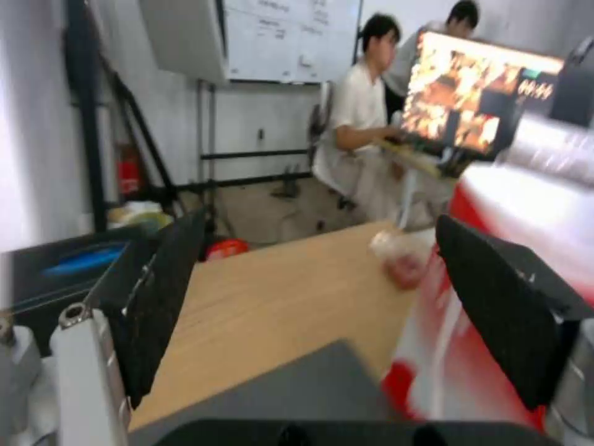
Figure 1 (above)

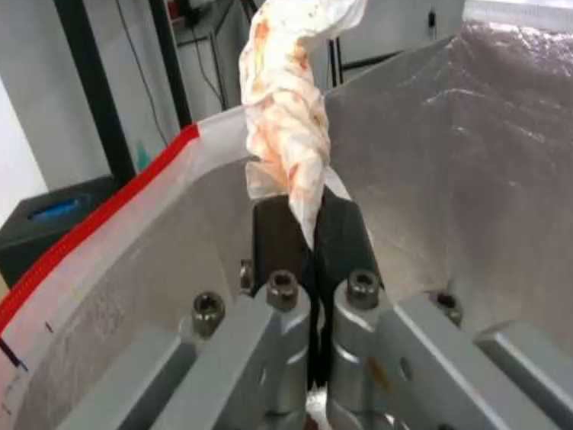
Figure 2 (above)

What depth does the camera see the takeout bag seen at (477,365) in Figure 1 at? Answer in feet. Depth: 1.0 feet.
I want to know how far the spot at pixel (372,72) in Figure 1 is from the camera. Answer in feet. Approximately 7.4 feet.
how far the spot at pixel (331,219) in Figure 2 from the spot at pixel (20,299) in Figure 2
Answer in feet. Close to 0.5 feet.
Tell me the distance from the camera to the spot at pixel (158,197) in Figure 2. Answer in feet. Roughly 0.8 feet from the viewpoint.
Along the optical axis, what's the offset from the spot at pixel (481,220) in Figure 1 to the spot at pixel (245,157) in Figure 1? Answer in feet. Around 10.2 feet deeper.
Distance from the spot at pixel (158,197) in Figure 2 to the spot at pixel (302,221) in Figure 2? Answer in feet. It's about 0.5 feet.
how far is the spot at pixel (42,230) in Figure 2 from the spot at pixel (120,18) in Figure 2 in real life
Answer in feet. approx 2.2 feet
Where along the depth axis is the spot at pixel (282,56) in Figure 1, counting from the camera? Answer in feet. Its depth is about 10.3 feet.
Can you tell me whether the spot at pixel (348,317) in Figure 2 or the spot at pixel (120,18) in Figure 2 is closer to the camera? The spot at pixel (348,317) in Figure 2, it seems.
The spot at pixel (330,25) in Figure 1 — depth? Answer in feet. Approximately 10.8 feet.
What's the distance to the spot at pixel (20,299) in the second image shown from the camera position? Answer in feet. It's 0.6 feet away.
